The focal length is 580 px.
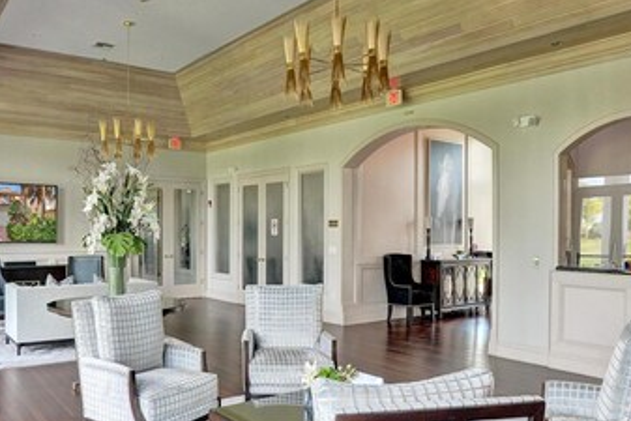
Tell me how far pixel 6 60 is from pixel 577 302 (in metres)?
7.76

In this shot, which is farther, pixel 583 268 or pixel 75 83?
pixel 75 83

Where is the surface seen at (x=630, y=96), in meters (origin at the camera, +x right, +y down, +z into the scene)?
(2.92, -1.06, 5.92)

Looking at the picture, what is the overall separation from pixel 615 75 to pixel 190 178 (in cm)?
805

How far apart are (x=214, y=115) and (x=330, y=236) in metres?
2.87

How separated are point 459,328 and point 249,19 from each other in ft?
17.0

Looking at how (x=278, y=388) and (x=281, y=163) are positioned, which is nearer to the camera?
(x=278, y=388)

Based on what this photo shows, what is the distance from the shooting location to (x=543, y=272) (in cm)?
654

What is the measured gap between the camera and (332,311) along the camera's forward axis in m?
9.04

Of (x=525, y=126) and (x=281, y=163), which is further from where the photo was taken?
(x=281, y=163)

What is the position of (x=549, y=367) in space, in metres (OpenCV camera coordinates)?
(2.41, 1.65, 6.34)

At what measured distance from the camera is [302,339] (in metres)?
4.76

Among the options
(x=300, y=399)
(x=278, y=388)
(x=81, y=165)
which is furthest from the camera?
(x=81, y=165)

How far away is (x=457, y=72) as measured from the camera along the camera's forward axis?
23.0ft

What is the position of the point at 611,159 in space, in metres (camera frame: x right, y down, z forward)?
(4.16, -0.70, 8.89)

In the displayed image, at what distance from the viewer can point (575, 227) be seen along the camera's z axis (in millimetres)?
8790

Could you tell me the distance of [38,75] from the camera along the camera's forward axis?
8.24m

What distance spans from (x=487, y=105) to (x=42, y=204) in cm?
742

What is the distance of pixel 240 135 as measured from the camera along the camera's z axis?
1092cm

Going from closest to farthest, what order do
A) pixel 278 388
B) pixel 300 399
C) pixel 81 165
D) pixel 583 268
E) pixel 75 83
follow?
pixel 300 399 → pixel 278 388 → pixel 583 268 → pixel 75 83 → pixel 81 165

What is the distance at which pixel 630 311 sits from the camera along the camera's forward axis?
19.3 feet

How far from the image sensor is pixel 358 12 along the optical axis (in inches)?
241

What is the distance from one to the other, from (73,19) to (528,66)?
508 centimetres
